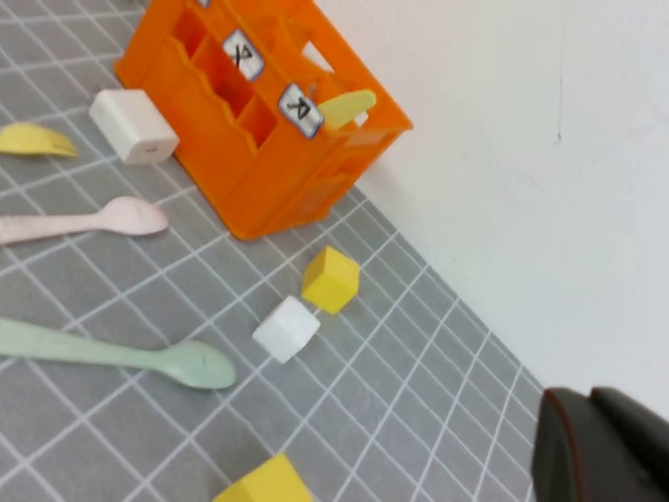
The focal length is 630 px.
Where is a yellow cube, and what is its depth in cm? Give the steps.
Location: (330, 282)
Edges: (317, 304), (346, 256)
Span in pixels = sqrt((346 - 317)^2 + (304 - 256)^2) = 56 px
Real span: about 4.8 cm
Distance from the camera = focal length * real span / span in pixels = 630 * 4.8 / 56 = 54.0 cm
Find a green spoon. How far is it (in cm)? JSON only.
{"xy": [191, 363], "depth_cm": 39.7}
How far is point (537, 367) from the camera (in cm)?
69.3
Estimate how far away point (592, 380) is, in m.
0.67
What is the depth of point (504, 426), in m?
0.60
